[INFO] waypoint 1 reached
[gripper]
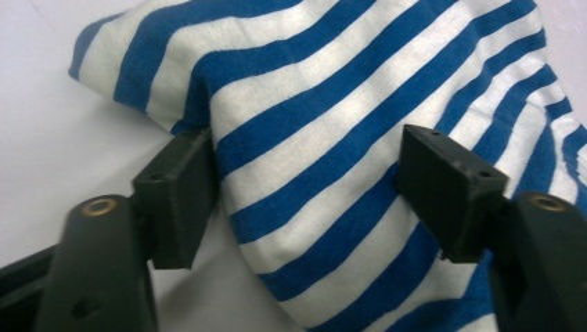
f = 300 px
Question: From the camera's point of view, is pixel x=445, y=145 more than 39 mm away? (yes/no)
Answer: Yes

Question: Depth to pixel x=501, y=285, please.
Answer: Around 62 mm.

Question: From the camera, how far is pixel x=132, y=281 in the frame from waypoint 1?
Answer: Depth: 45 mm.

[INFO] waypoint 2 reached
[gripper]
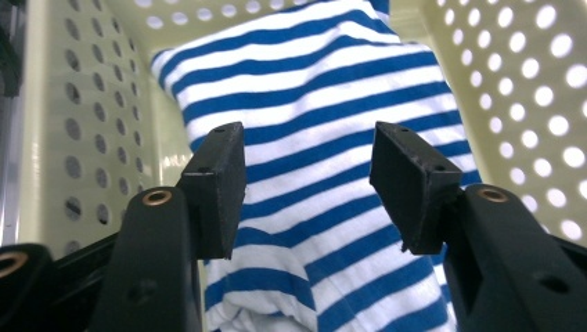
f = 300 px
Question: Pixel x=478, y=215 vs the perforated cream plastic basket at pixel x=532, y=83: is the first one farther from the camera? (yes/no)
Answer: No

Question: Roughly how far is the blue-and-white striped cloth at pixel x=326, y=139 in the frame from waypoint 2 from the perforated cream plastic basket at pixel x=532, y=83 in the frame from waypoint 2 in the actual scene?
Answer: It's about 101 mm.

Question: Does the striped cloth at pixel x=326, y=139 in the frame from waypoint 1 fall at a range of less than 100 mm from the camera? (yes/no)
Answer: Yes

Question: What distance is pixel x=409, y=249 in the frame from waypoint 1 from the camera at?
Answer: It's 84 mm away.

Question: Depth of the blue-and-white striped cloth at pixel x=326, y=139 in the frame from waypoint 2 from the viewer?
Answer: 159 mm from the camera.

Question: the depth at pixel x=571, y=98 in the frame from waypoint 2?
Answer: About 126 mm.

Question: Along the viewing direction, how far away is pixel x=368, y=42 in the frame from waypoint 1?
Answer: I'd say 98 mm.

